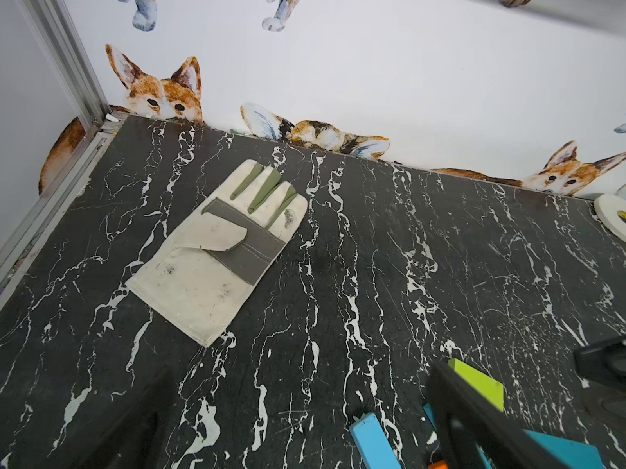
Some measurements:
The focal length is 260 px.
### From where this photo was taken, how far away is pixel column 485, row 265?
43.5 cm

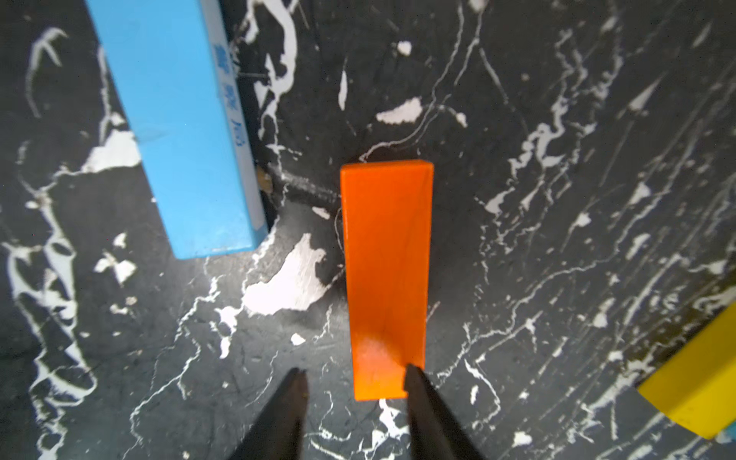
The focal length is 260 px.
### From where this photo was taken, how far away is pixel column 207, row 355?
11.6 cm

